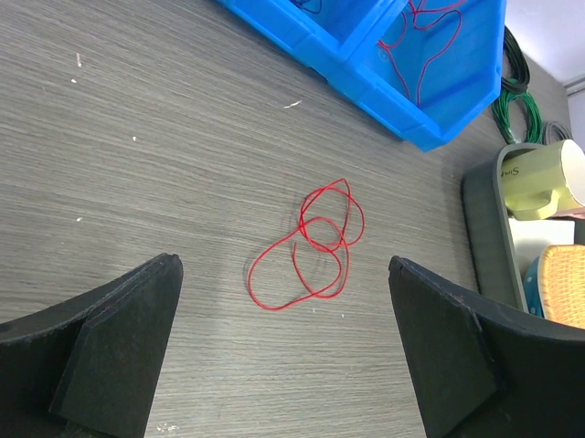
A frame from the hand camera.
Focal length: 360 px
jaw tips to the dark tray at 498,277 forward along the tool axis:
14.1 cm
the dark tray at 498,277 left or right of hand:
Right
